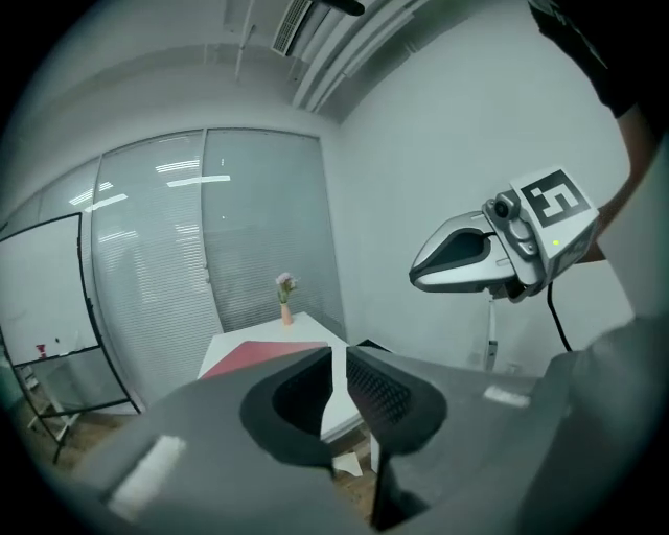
Please tell me the depth of the point at (371, 364) as seen from the camera.
=> Roughly 8.0 cm.
How far is the point at (354, 268) from me, looking through this camera?
=> Roughly 157.8 cm from the viewpoint.
How much is the distance from the point at (371, 364) to the point at (394, 365)?
=> About 1.3 cm.
What's the distance to the point at (385, 222) from the camera position?
=> About 118.3 cm.
Find the depth of the point at (318, 130).
=> Roughly 132.5 cm from the viewpoint.
